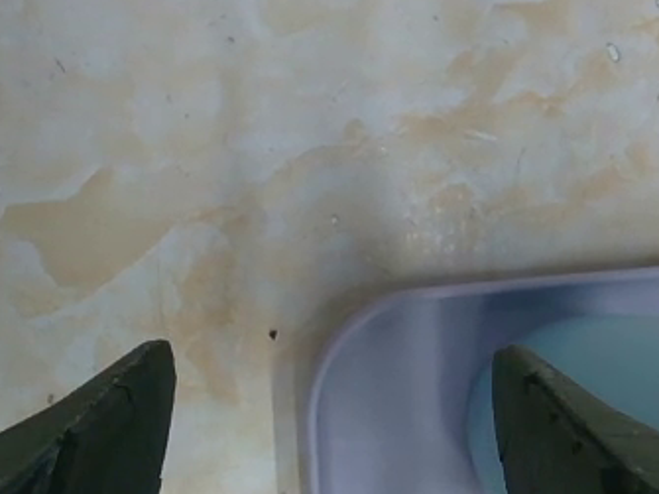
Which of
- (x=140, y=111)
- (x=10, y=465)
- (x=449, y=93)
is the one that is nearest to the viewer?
(x=10, y=465)

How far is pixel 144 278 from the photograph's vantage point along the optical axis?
0.209 meters

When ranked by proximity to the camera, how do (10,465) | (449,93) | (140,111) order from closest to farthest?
1. (10,465)
2. (140,111)
3. (449,93)

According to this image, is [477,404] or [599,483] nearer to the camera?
[599,483]

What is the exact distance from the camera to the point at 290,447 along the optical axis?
0.223 metres

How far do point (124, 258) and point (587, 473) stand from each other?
0.145 m

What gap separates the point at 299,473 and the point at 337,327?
0.045 m

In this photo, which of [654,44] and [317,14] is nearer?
[317,14]

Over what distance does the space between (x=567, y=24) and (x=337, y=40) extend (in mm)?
72

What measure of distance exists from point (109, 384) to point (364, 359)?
113 millimetres

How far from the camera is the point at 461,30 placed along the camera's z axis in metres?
0.226

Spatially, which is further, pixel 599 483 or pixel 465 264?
pixel 465 264

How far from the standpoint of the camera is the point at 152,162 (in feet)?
0.680

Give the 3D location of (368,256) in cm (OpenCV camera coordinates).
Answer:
(1.1, 0.3, 22.4)

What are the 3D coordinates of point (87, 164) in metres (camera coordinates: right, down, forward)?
(-0.064, -0.022, 0.203)

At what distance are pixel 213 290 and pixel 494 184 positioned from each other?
0.089 m

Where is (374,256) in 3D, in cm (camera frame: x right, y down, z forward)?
(1.3, 0.3, 22.4)

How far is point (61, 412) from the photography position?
0.106 metres

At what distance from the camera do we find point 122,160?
205 millimetres

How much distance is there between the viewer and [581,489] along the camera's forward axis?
98 millimetres

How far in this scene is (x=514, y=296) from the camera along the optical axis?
23.0 centimetres

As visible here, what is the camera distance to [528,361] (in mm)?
133

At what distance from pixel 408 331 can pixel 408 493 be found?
0.163ft
